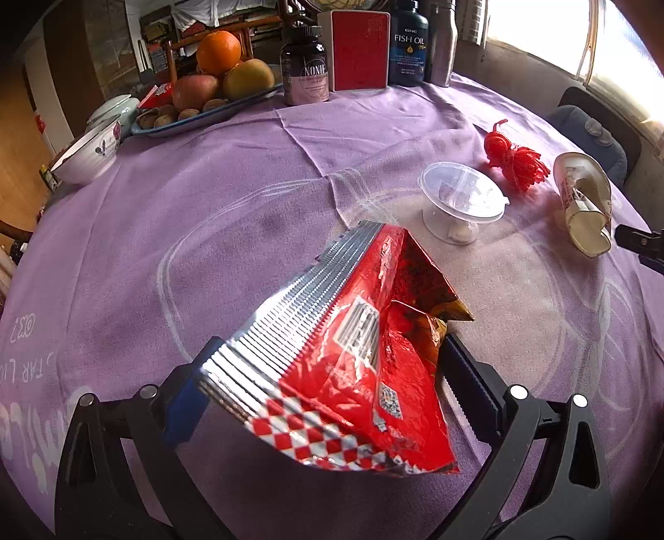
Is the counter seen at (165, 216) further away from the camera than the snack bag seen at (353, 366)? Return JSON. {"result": true}
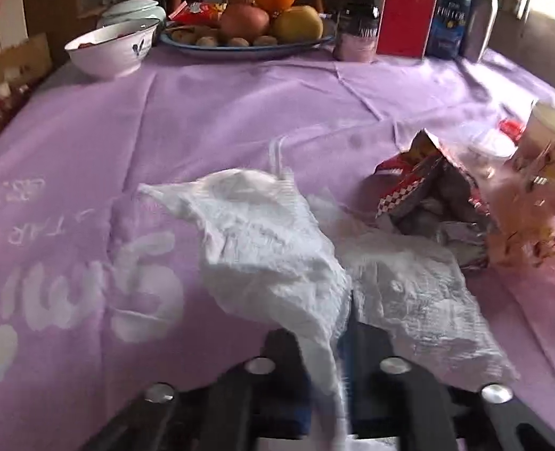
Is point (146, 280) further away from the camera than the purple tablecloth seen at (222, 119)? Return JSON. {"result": false}
